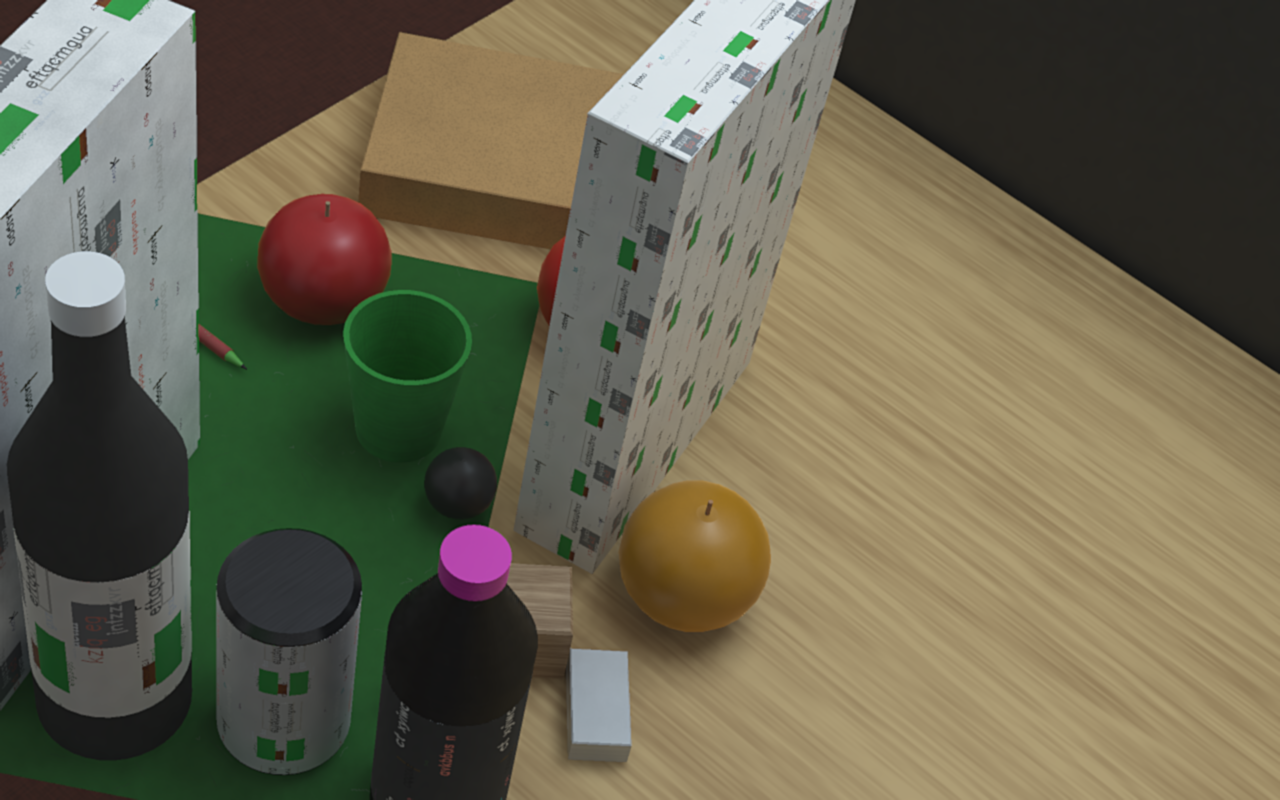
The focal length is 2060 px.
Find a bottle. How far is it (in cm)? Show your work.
Position in the image: (455, 678)
Edge pixels: (384, 658), (532, 674)
Apparent span = √((532 − 384)² + (674 − 658)²) = 149 px
Physical span ≈ 6.5 cm
Depth = focal length × physical span / apparent span = 2060 × 6.5 / 149 = 89.9 cm
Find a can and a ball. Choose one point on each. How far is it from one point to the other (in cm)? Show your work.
Can: at (286, 649), depth ≈ 92.6 cm
Ball: at (460, 483), depth ≈ 110.4 cm
Offset in the image plane ≈ 9.2 cm
Depth offset = 110.4 − 92.6 = 17.8 cm
Straight-line distance = √(offset in the image plane² + depth offset²) = √(9.2² + 17.8²) = 20.0 cm
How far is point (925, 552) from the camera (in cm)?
116.9
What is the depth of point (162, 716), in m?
0.997
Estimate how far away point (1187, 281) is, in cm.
132.9
